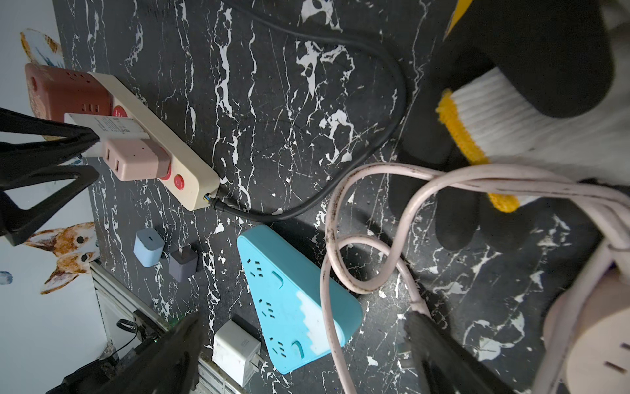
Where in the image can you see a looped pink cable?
(341, 239)

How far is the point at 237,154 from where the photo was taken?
0.806 ft

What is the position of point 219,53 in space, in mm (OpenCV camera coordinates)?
(-90, -141, 227)

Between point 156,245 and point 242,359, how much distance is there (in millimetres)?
208

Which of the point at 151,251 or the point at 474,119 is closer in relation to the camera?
the point at 474,119

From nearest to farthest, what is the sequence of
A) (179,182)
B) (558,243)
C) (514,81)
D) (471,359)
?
1. (471,359)
2. (514,81)
3. (558,243)
4. (179,182)

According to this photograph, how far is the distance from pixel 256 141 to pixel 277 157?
0.097 ft

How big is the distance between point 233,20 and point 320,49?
99mm

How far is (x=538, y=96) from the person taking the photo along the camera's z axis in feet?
0.35

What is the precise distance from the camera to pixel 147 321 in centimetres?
44.8

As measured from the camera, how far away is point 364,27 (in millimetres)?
162

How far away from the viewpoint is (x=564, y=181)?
114mm

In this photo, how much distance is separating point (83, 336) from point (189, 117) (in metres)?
0.69

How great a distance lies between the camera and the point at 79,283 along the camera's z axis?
0.55 meters

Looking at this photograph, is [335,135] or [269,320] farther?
[269,320]

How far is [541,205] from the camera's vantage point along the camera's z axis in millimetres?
136

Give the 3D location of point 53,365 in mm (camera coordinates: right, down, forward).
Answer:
(-621, 379, 539)

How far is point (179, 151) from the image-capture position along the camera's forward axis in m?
0.26
